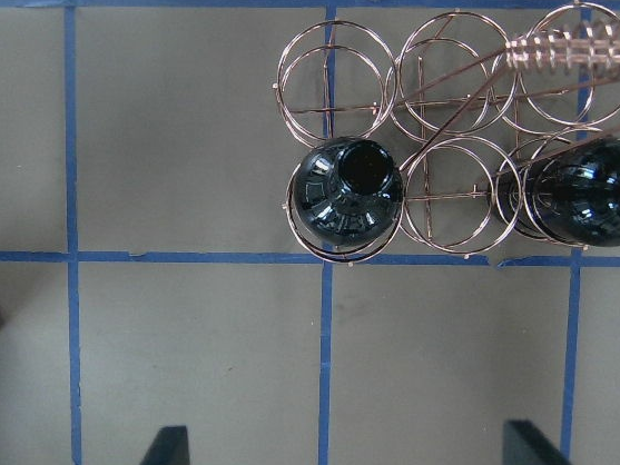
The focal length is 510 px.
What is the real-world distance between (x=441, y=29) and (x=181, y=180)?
0.916 feet

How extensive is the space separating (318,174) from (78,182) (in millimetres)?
284

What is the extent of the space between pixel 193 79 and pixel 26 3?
17.1 centimetres

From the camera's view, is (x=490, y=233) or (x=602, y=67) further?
(x=490, y=233)

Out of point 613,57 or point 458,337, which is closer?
point 613,57

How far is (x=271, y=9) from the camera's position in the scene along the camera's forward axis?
1.576 feet

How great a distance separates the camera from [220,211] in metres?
0.492

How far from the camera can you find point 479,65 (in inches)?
18.98

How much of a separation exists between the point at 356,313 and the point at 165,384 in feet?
0.658

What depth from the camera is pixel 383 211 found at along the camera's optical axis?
0.322 m

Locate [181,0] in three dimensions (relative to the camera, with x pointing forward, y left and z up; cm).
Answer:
(48.0, 11.9, 21.5)

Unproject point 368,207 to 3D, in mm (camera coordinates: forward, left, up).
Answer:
(314, -36, 15)

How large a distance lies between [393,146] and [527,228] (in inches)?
5.54

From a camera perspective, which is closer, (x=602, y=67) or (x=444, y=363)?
(x=602, y=67)

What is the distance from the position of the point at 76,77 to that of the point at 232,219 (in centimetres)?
19.8

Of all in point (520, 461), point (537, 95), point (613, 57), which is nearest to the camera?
point (520, 461)

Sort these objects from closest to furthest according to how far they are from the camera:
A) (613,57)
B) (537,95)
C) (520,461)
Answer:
(520,461) → (613,57) → (537,95)

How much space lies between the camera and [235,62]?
0.483 meters

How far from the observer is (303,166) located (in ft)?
1.106

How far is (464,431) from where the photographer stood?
504 millimetres

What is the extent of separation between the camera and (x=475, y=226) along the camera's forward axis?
49.2 centimetres

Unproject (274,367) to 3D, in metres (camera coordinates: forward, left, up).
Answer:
(0.501, 0.035, -0.132)

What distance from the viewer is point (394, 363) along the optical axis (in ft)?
1.641
